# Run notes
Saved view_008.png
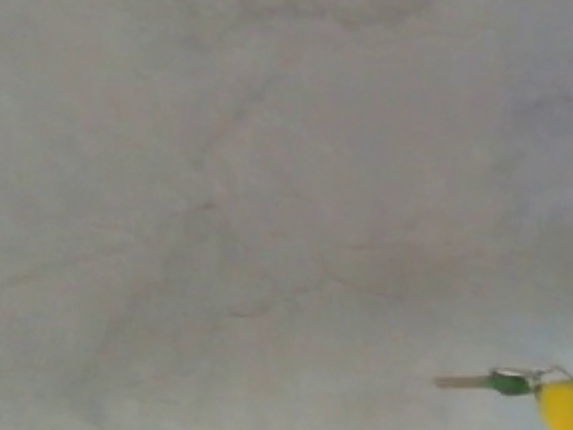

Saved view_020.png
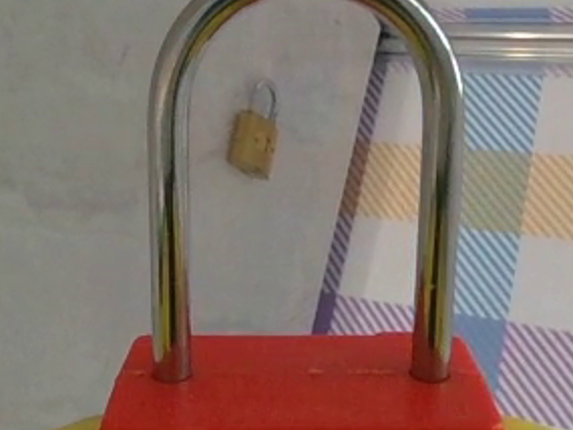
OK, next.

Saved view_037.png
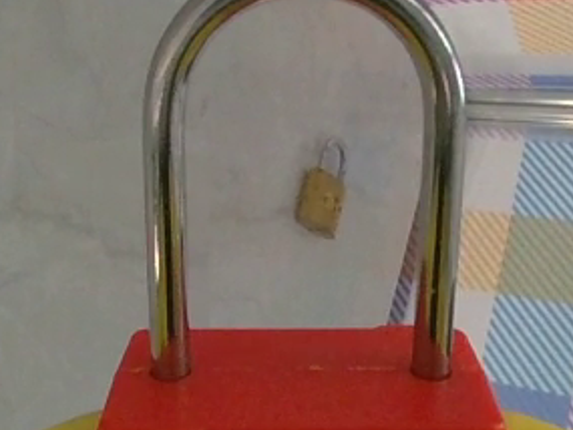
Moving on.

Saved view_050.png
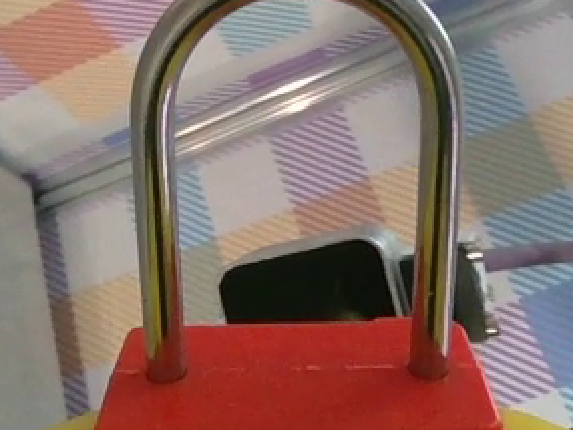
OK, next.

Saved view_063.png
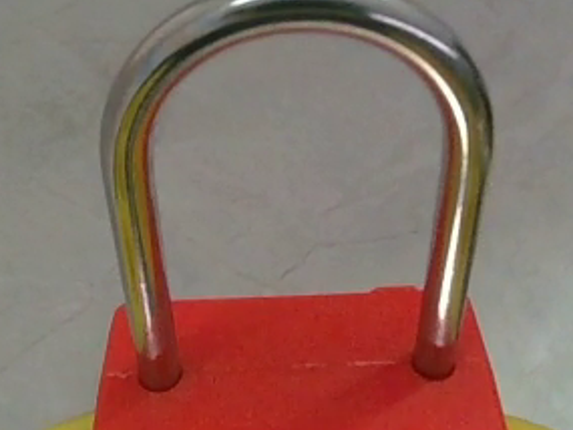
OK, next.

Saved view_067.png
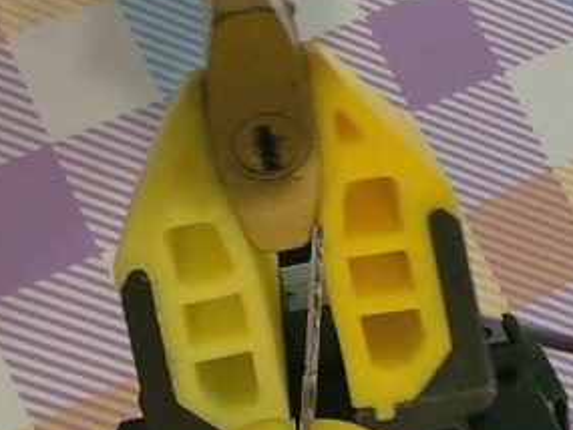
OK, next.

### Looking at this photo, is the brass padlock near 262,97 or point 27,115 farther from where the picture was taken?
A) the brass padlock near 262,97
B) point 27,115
B

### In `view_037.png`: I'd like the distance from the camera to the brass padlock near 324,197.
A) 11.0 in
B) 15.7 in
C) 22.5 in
C

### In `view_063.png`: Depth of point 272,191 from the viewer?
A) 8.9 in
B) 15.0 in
B

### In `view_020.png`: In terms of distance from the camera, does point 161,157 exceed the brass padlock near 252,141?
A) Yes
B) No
B

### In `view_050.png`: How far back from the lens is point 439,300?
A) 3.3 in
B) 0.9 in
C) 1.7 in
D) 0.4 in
A

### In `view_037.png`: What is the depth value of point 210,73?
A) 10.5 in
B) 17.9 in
B

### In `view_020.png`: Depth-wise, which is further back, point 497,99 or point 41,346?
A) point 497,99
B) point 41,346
A

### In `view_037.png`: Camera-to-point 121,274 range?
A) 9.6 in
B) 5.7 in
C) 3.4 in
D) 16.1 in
D

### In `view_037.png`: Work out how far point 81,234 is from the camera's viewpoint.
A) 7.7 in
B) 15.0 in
B

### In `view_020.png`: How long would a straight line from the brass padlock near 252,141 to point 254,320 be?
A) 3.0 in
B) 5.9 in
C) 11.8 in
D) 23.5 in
B

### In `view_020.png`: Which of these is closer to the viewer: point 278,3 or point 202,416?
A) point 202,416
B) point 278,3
A

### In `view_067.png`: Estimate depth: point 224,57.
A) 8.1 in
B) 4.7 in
B

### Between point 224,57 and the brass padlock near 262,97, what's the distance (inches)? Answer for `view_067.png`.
0.4 in

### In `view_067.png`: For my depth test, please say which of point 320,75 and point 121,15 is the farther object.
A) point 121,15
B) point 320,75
A

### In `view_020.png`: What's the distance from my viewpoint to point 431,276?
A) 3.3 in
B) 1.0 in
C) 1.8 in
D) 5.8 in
A

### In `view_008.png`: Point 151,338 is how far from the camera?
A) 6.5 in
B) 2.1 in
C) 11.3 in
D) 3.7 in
C

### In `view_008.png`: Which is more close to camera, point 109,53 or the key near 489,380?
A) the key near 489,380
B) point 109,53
B

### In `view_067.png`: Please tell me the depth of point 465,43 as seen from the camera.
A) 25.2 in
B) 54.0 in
A

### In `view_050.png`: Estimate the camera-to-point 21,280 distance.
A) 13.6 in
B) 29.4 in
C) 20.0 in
B

